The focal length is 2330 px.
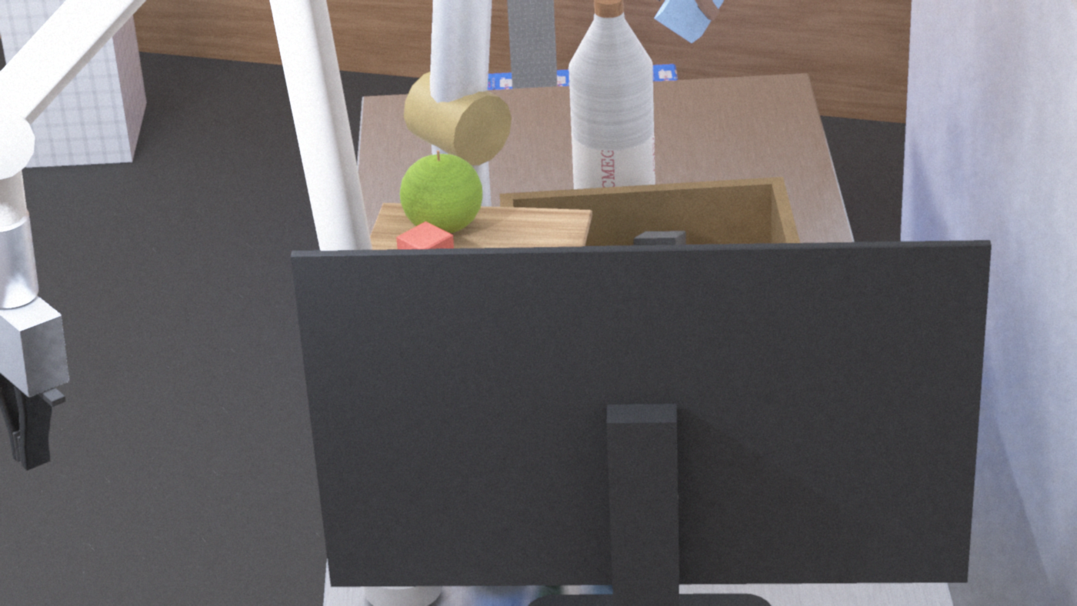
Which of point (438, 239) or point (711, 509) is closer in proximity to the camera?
point (711, 509)

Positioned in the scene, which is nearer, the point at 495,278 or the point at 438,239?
the point at 495,278

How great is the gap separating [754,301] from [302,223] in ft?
8.91

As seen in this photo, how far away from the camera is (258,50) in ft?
16.38

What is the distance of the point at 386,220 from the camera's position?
7.116 feet

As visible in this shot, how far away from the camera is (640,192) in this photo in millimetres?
2446

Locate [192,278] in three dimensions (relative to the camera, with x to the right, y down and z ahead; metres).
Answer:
(-0.637, -0.046, 4.285)

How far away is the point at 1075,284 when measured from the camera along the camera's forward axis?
6.817ft

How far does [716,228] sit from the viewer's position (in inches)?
97.40

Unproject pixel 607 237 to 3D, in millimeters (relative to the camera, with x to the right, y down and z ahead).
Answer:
(73, -70, 2474)

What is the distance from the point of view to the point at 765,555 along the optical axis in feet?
6.33

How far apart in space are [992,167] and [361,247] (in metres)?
0.83

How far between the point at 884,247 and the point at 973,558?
980 millimetres

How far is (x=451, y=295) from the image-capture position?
5.912 ft

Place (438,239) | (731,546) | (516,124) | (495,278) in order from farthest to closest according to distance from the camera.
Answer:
(516,124)
(438,239)
(731,546)
(495,278)

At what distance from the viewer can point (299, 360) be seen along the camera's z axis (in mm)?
4042

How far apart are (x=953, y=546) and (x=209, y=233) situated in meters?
2.70

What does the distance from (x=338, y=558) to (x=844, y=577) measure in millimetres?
423

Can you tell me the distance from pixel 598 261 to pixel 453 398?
0.570 feet

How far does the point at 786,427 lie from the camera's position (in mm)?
1857

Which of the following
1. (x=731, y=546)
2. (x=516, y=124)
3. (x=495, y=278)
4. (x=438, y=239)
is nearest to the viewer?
(x=495, y=278)

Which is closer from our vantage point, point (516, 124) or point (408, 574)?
point (408, 574)

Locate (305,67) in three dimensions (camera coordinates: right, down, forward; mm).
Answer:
(-178, -180, 1776)
